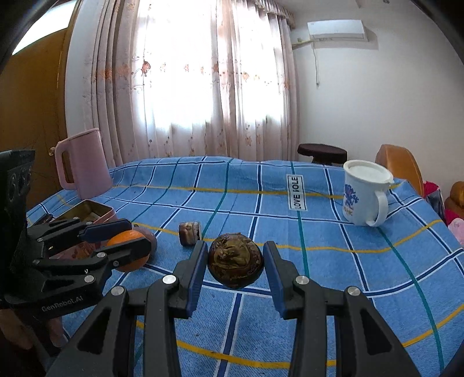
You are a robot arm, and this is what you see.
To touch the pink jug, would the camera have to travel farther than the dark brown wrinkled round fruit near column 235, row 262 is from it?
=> yes
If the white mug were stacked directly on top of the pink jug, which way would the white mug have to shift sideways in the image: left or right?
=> left
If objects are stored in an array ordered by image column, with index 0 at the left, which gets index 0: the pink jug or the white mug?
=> the pink jug
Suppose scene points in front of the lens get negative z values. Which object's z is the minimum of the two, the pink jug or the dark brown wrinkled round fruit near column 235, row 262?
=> the pink jug
